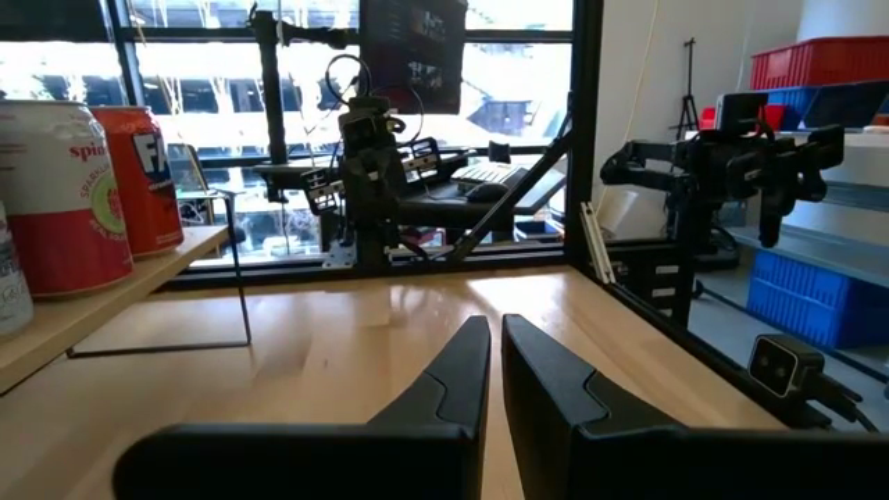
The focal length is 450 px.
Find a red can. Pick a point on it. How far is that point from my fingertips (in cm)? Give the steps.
Where the fingertips would meet: pixel (490, 333), depth: about 11.0 cm
Red can: pixel (136, 147), depth: about 35.0 cm
Ahead = object depth - fingertip depth = 35.0 - 11.0 = 24.0 cm
Right of the fingertips: about -25.5 cm
Down from the fingertips: about -10.3 cm
Distance = sqrt(ahead^2 + right^2 + down^2) = sqrt(24.0^2 + (-25.5)^2 + (-10.3)^2) = 36.5 cm
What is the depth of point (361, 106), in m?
0.636
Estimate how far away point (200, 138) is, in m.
2.534
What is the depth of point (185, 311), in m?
0.635
